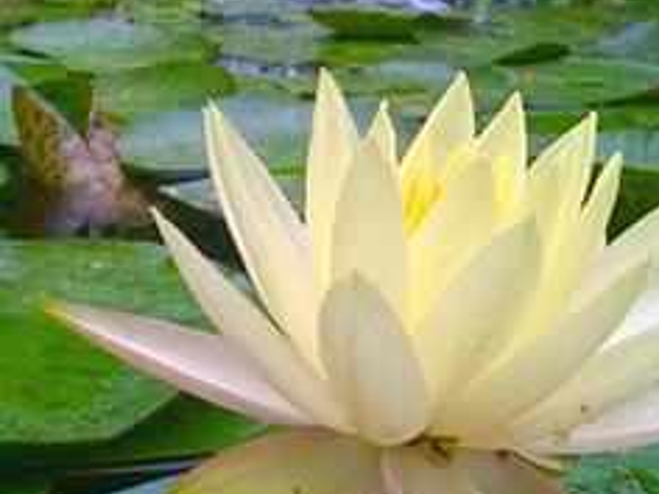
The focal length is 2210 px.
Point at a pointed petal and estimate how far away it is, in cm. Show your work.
Location: (180, 361)
Edge pixels: (48, 302), (308, 420)
Apparent size = sqrt((308 - 48)^2 + (420 - 302)^2) = 286 px
Real size: about 6.2 cm
Distance from the camera = focal length * real size / apparent size = 2210 * 6.2 / 286 = 47.9 cm
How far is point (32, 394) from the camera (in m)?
0.523
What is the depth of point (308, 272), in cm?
47.8
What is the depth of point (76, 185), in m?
0.623
